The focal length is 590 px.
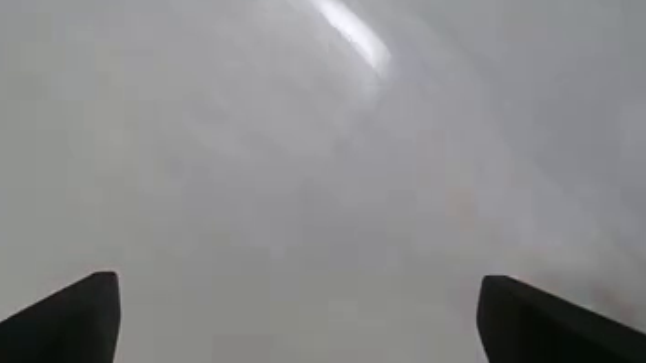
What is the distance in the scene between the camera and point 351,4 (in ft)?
1.005

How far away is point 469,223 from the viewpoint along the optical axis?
0.986 feet

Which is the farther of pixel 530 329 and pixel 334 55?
pixel 334 55

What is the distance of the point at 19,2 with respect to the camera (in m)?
0.301

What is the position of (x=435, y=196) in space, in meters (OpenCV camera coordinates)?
(0.054, 0.007, 0.301)

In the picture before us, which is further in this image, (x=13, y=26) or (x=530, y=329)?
(x=13, y=26)

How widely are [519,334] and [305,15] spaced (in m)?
0.239

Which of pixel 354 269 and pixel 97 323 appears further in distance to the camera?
pixel 354 269

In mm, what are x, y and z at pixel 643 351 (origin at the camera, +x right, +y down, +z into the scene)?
(41, 22, 80)

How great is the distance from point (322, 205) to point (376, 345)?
75mm

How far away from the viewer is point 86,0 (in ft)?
0.992

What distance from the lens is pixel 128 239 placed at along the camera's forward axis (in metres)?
0.296

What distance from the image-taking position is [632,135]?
30.5cm

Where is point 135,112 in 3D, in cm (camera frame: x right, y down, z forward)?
(-9.8, -3.6, 30.0)

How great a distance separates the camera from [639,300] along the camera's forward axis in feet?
0.983

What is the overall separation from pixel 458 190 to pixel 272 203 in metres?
0.092

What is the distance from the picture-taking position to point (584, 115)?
30.5 centimetres

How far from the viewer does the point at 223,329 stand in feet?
0.968

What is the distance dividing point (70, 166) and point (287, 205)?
0.382ft

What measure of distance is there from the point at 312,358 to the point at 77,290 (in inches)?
8.71

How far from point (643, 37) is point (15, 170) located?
324 millimetres
